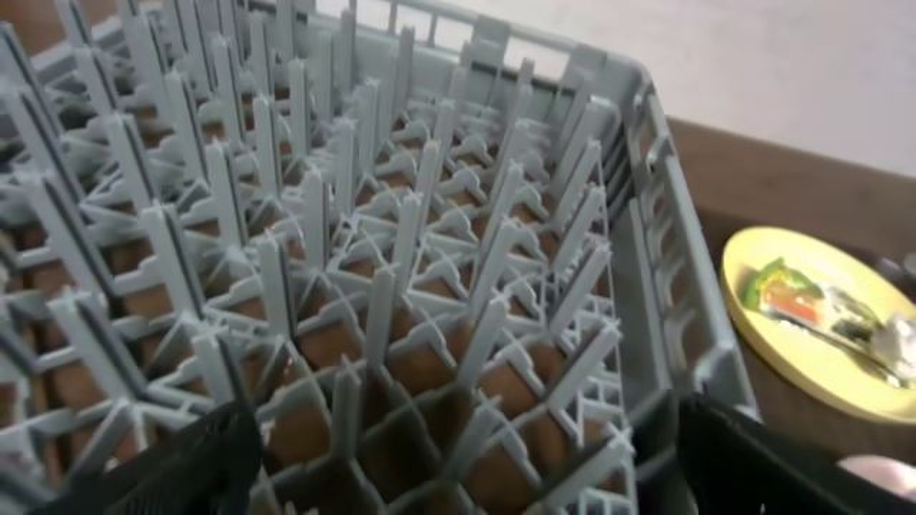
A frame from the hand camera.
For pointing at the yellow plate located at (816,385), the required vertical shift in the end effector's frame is down.
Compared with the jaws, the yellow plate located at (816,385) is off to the right.
